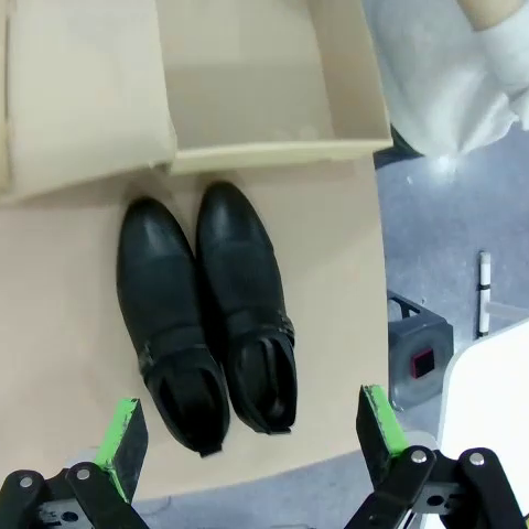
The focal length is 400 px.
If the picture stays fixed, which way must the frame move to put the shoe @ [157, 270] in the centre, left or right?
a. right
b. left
b
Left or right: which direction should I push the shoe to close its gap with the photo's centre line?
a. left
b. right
b
